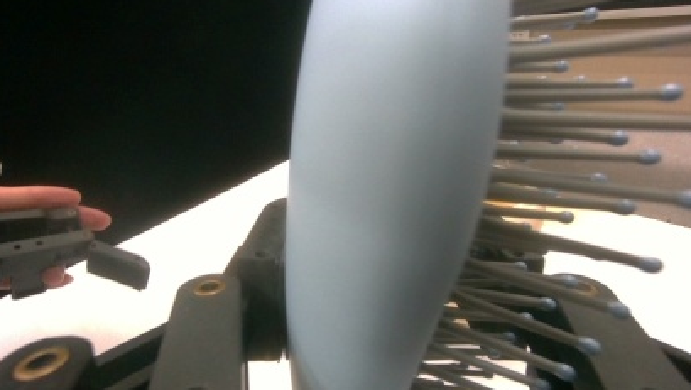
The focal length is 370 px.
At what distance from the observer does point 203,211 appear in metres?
0.51

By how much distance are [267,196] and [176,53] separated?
871 mm

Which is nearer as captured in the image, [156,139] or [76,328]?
[76,328]

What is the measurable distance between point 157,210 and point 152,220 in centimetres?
3.8

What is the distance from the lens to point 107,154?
1071 millimetres

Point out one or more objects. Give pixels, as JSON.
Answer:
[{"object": "hairbrush", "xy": [389, 205]}]

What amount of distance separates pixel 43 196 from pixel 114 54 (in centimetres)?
99.8

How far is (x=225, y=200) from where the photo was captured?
20.87 inches

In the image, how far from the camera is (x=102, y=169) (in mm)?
1071

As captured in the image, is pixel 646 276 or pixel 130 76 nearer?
pixel 646 276

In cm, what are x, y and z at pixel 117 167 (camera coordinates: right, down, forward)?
(-69.2, -8.2, 110.0)

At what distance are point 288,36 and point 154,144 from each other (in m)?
0.65

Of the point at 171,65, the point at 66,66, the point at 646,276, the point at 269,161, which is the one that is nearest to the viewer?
the point at 646,276

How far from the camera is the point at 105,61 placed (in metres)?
1.01

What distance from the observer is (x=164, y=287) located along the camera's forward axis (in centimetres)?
38.0

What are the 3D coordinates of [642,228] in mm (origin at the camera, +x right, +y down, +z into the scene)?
(315, 36, 391)

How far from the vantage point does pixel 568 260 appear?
336 mm

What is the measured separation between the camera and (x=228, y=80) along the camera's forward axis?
129.3 cm
